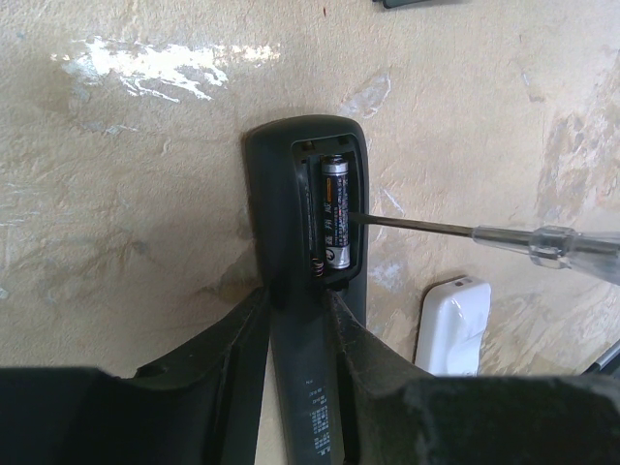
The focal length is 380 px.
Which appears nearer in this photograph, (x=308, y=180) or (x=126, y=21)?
(x=126, y=21)

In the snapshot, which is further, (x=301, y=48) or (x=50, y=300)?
(x=301, y=48)

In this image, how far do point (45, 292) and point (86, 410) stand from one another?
100 millimetres

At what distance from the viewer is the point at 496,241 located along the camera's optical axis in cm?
9.3

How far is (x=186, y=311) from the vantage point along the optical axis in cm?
14.0

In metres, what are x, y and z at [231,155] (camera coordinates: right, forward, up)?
(-0.030, 0.133, 0.028)

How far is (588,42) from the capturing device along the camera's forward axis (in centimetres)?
24.0

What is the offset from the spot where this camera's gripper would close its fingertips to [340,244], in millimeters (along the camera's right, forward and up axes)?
(18, -2, 21)

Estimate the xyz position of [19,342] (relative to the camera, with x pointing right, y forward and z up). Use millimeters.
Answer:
(-90, 113, -32)

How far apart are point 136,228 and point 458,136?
16.0 centimetres

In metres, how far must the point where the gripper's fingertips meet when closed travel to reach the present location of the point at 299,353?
0.024

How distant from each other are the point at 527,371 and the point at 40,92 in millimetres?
384

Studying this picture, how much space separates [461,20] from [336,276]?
0.134 m

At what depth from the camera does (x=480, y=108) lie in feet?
0.655

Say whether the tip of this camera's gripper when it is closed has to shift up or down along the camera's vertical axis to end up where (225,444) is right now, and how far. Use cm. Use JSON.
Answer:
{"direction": "down", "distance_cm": 1.7}

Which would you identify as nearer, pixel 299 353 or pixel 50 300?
pixel 50 300

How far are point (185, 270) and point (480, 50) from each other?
0.175 m

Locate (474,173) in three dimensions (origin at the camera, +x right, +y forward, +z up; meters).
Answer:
(0.089, 0.212, 0.035)

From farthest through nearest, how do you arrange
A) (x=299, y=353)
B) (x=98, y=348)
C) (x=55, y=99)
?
(x=299, y=353)
(x=98, y=348)
(x=55, y=99)

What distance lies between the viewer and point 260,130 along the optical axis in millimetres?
130

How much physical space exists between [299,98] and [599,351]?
1.573 feet

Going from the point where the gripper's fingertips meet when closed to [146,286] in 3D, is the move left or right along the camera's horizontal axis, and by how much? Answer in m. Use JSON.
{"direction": "left", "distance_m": 0.050}

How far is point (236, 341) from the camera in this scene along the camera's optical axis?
9.2cm

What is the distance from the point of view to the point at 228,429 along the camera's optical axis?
0.250 feet

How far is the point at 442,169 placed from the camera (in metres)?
0.196

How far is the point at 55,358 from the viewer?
12.0cm

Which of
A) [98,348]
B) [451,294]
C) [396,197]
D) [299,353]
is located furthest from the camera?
[451,294]
